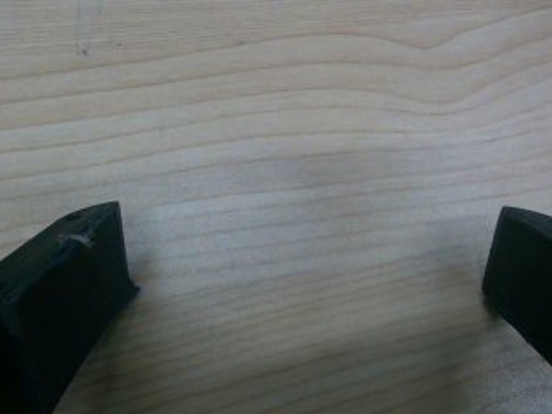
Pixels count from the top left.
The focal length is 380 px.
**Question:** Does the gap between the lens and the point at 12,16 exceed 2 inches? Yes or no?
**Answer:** Yes

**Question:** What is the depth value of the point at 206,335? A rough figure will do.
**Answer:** The point at 206,335 sits about 4 inches away.

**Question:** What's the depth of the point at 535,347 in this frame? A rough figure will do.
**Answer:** It's about 3 inches away.

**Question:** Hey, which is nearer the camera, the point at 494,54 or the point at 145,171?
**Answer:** The point at 145,171 is nearer.

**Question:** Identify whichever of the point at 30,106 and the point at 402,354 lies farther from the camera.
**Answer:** It would be the point at 30,106.

